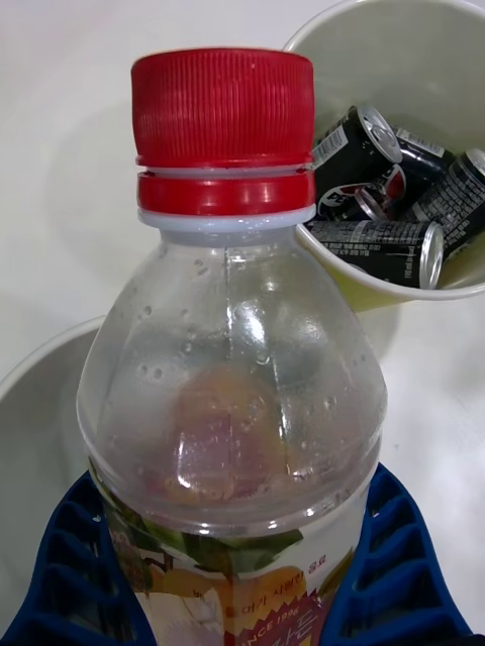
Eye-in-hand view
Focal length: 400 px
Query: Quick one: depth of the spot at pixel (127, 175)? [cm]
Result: That's 46.3 cm.
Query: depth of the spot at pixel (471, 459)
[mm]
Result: The camera is 446 mm from the spot at pixel (471, 459).
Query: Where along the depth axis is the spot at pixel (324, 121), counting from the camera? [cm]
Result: Estimated at 35.0 cm.
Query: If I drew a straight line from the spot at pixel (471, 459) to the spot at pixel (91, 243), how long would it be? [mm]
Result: Roughly 495 mm in a straight line.
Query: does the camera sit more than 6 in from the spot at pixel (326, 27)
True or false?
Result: true
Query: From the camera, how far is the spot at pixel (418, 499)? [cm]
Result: Maybe 43.4 cm.
